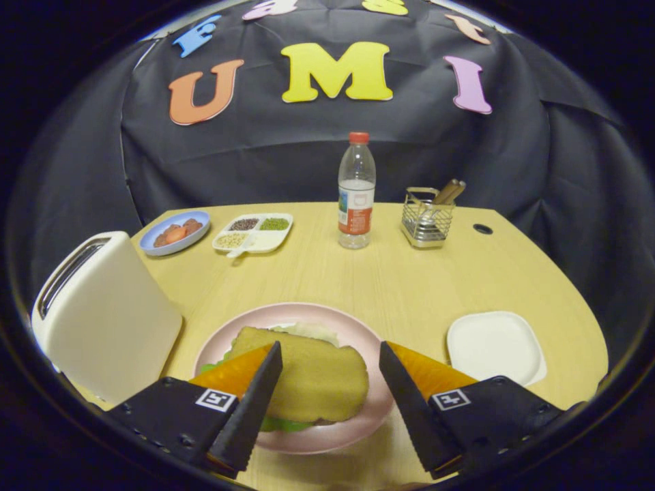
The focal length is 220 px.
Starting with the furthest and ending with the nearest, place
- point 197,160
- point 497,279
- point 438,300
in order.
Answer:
1. point 197,160
2. point 497,279
3. point 438,300

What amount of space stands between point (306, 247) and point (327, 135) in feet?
1.491

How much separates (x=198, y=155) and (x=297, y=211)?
0.462m

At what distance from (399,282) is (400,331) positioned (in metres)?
0.102

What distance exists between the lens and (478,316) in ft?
0.746

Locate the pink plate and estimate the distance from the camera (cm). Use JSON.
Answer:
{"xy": [367, 341], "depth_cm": 21.0}

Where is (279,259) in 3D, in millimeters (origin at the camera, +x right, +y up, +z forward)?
(-88, -29, 394)

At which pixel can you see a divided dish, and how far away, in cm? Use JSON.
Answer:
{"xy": [253, 232], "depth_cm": 45.0}

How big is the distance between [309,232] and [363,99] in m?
0.529

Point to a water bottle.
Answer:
(357, 194)

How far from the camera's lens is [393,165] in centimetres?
66.8

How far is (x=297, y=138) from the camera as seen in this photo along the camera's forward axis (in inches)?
24.61

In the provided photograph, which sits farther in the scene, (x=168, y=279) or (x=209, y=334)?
(x=168, y=279)

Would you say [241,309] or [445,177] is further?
[445,177]

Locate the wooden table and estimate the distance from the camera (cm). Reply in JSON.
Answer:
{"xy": [387, 273], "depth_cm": 34.7}

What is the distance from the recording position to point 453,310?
257 millimetres

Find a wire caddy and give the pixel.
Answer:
[427, 219]

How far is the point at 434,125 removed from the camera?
565mm

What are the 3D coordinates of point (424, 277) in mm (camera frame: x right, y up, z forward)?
(157, -60, 330)

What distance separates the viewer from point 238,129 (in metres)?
0.592

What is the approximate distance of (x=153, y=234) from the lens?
45.8cm

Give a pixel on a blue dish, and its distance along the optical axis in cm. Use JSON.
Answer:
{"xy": [175, 232], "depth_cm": 44.0}

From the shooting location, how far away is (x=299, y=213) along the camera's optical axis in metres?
0.595
